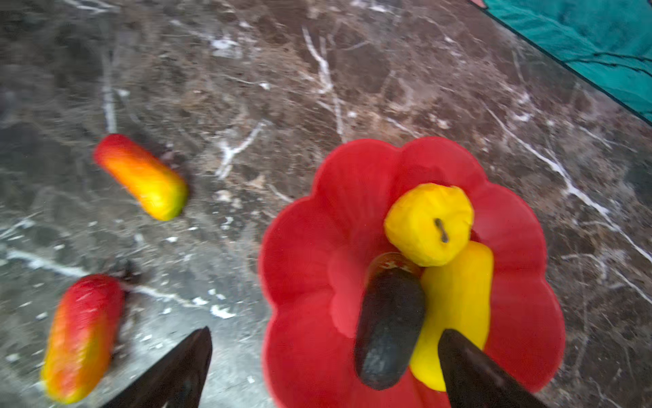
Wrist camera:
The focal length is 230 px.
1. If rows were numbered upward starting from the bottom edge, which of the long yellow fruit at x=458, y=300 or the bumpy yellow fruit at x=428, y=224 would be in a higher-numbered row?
the bumpy yellow fruit
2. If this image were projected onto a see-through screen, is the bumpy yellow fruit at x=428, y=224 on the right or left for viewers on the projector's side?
right
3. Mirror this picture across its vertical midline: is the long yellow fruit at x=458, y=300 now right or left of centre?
left
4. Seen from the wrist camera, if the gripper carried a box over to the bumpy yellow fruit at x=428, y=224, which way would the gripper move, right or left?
right
